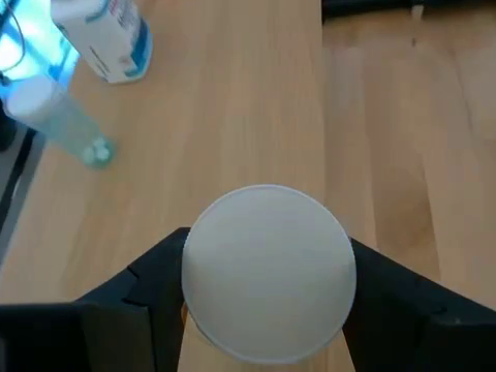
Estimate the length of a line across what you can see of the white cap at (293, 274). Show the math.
Real size ≈ 4.2 cm
Opposite edges: (182, 274), (355, 274)
Apparent size = 355 − 182 = 173 px
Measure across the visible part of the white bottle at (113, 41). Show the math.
Real size ≈ 5.6 cm
Opposite edges: (70, 41), (151, 41)
Apparent size = 151 − 70 = 81 px
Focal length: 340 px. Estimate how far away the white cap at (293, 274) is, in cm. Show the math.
Depth = focal length × real size / apparent size = 340 × 4.2 / 173 = 8.3 cm
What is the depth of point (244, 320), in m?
0.084
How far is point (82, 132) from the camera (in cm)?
20.4
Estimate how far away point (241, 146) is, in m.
0.200
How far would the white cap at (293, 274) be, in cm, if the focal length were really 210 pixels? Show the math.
Depth = focal length × real size / apparent size = 210 × 4.2 / 173 = 5.1 cm
